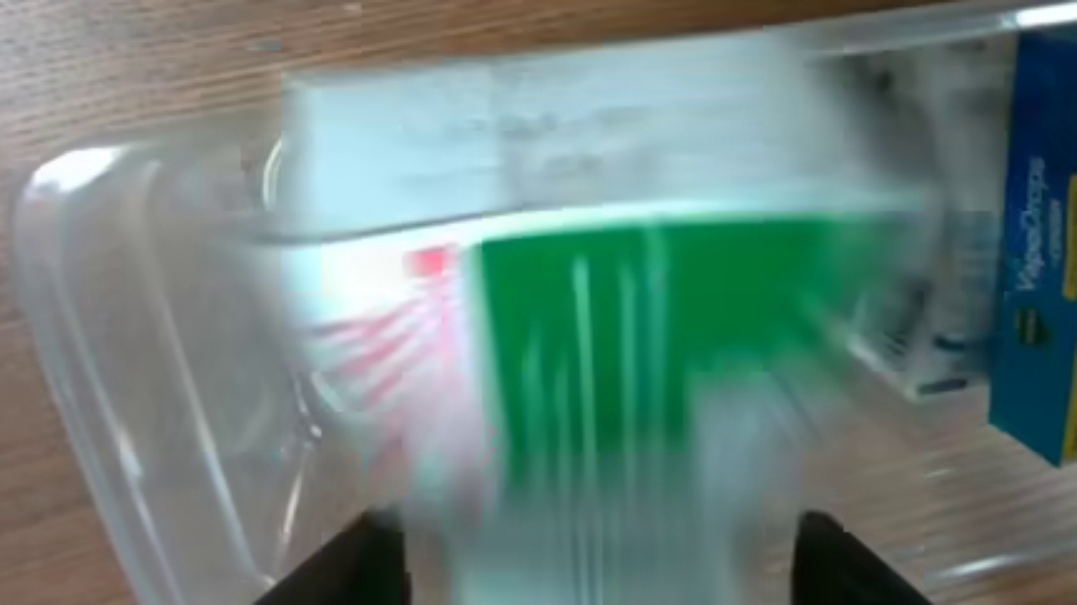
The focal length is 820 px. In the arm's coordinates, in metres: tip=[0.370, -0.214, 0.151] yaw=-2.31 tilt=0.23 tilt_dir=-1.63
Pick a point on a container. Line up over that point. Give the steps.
Container: pixel (232, 475)
Where the gripper would land: (509, 210)
Gap right in the image ~ -0.091 m
Gap up in the image ~ -0.084 m
Image right, in the arm's axes = (cos(yaw), sin(yaw)) = (cos(-2.31), sin(-2.31)) = (-0.674, -0.739)
Image up, in the arm's axes = (-sin(yaw), cos(yaw)) = (0.739, -0.674)
Move = gap right * image right + gap up * image up = -0.091 * (-0.674, -0.739) + (-0.084) * (0.739, -0.674) = (-0.001, 0.124) m
Goal = tip + move = (0.370, -0.214) + (-0.001, 0.124) = (0.369, -0.090) m
Distance to move = sqrt((-0.001)**2 + 0.124**2) = 0.124 m
Already lined up (within 0.02 m)? 0.124 >= 0.02, so no
